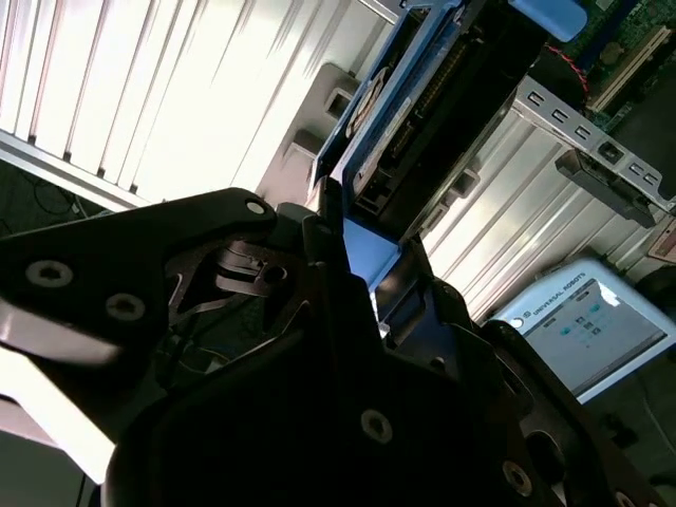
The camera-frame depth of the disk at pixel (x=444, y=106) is 0.13 metres.
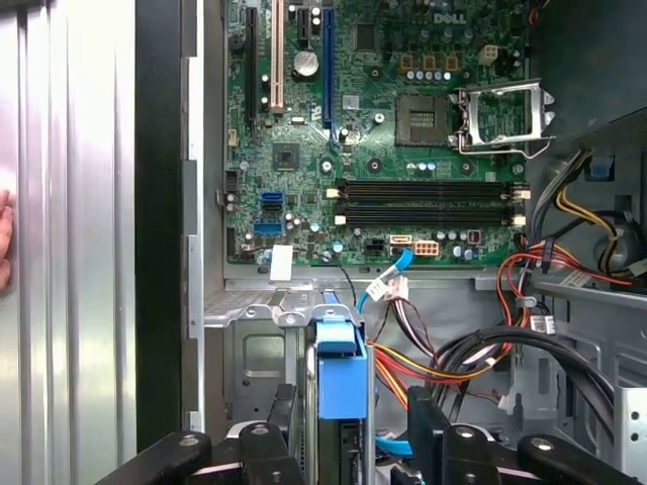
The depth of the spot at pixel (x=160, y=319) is 0.16 metres.
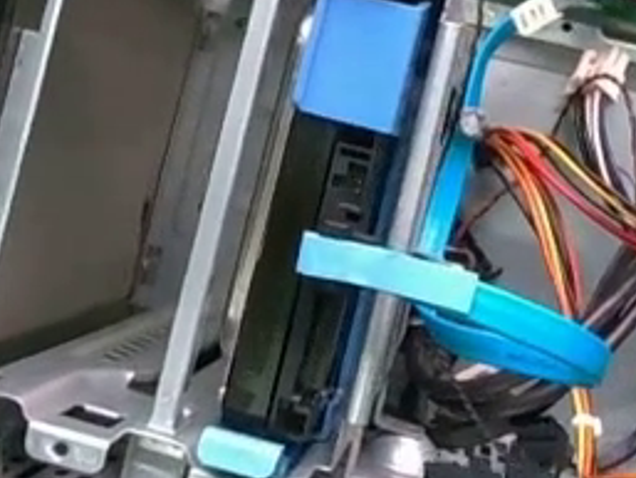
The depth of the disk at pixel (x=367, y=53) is 0.20 metres.
